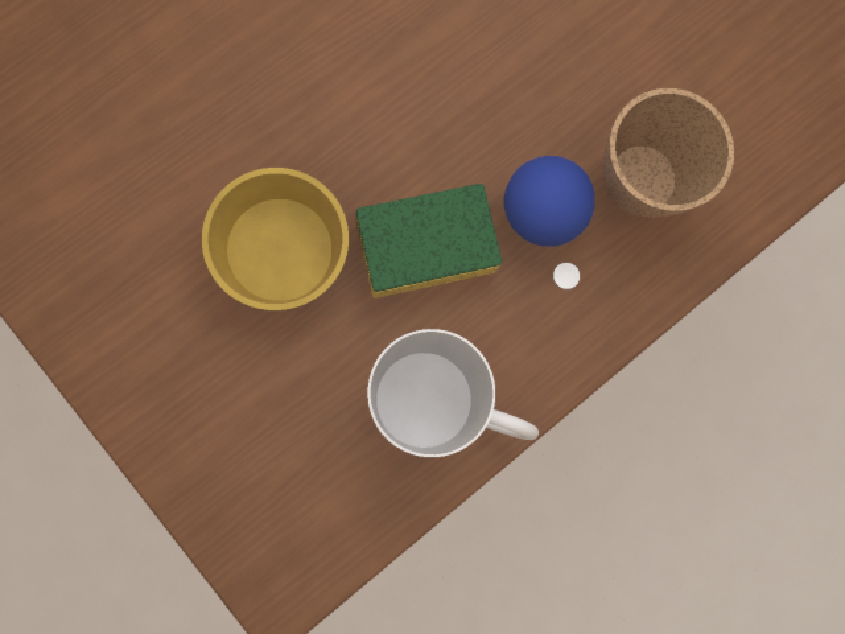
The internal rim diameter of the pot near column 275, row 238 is 95 mm.
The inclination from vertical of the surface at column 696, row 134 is 11°.
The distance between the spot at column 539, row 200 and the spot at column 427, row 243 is 86 mm.
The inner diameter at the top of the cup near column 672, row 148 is 80 mm.
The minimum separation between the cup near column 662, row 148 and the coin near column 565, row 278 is 56 mm.
